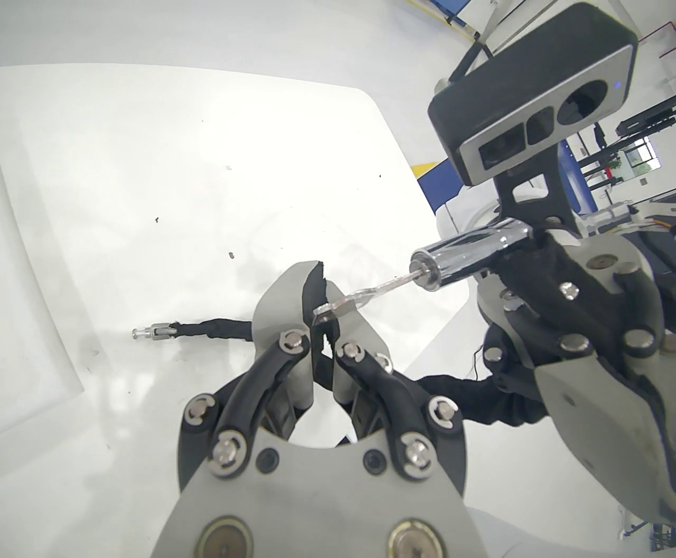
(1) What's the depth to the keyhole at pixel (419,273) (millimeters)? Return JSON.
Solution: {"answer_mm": 109}
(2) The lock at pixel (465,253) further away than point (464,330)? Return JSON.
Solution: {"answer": false}
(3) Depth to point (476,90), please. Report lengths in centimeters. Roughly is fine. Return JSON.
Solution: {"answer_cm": 9}
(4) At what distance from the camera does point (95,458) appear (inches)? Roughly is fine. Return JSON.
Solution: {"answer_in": 8}
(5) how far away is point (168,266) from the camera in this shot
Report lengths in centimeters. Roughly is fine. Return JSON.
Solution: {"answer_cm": 28}
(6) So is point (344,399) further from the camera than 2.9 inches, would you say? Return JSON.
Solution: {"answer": true}
